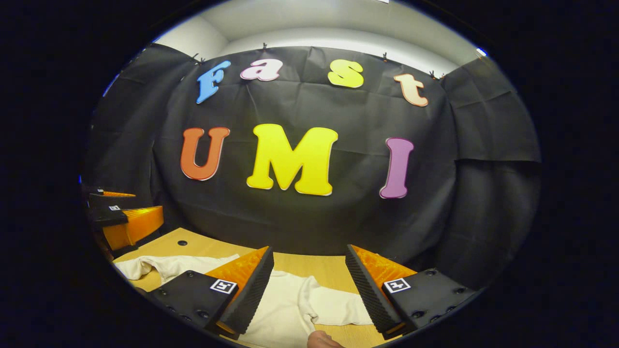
The camera sees the point at <415, 245> at a depth of 64 centimeters.
The point at <249, 199> has a depth from the camera of 62 centimeters.
From the lens, the point at <407, 240> is about 64 centimeters away.
The distance from the point at <407, 240> to the point at <360, 187> is 46 centimeters.
The vector from the point at <249, 199> to the point at <365, 108> has a length of 66 centimeters.
The point at <357, 169> has a depth from the camera of 60 centimeters.
